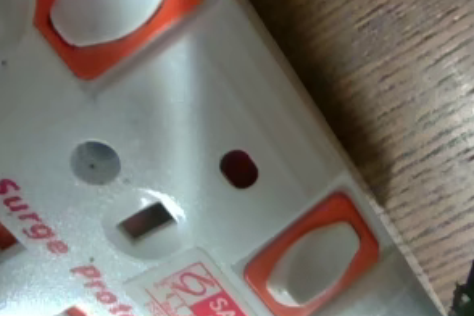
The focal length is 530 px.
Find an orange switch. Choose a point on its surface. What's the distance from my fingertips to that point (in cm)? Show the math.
Where the fingertips would meet: at (216, 279), depth: about 9.5 cm
Orange switch: at (324, 252), depth: about 8.7 cm
Forward = object depth - fingertip depth = 8.7 - 9.5 = -0.8 cm
Right of the fingertips: about 1.8 cm
Down from the fingertips: about -0.7 cm
Straight-line distance = sqrt(forward^2 + right^2 + down^2) = sqrt((-0.8)^2 + 1.8^2 + (-0.7)^2) = 2.1 cm
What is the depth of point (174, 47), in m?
0.072
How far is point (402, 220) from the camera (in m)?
0.113
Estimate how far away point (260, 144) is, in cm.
7.9
